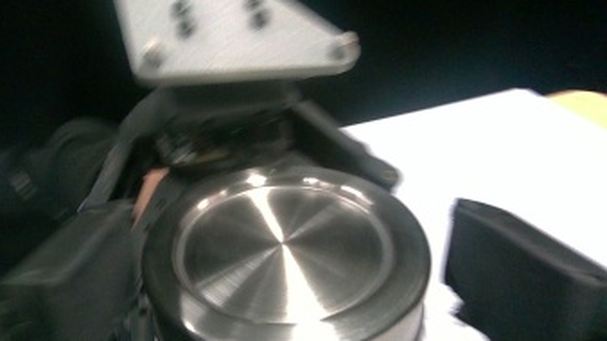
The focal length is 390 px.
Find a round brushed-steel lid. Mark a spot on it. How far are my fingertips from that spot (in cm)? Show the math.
Where the fingertips would meet: at (285, 219), depth: about 11.2 cm
Round brushed-steel lid: at (288, 252), depth: about 8.4 cm
Forward = object depth - fingertip depth = 8.4 - 11.2 = -2.8 cm
Right of the fingertips: about -0.2 cm
Down from the fingertips: about 0.5 cm
Total distance = sqrt(forward^2 + right^2 + down^2) = sqrt((-2.8)^2 + (-0.2)^2 + 0.5^2) = 2.9 cm
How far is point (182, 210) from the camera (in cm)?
9.3
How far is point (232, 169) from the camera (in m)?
0.147
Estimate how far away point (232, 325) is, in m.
0.070
